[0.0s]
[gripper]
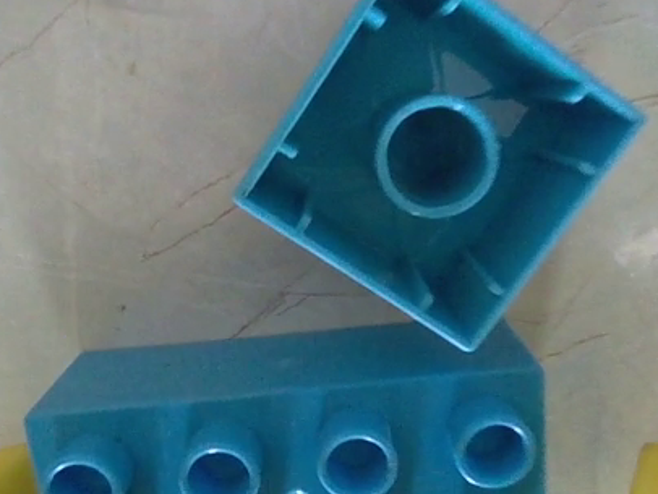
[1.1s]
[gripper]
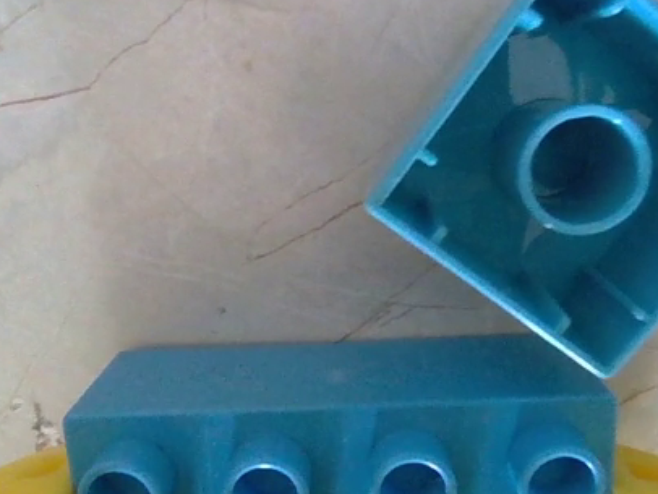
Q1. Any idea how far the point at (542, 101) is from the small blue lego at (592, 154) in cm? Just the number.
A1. 0.9

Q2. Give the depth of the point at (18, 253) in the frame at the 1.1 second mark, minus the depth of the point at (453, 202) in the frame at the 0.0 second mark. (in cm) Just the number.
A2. 2.2

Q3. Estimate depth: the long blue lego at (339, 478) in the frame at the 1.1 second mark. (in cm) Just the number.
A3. 7.3

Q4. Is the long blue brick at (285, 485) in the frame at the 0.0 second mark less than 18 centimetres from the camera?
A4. Yes.

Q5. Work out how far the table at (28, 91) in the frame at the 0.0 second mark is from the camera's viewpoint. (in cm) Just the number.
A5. 8.6

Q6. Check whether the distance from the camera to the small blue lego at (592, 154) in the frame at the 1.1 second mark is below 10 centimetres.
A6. Yes.

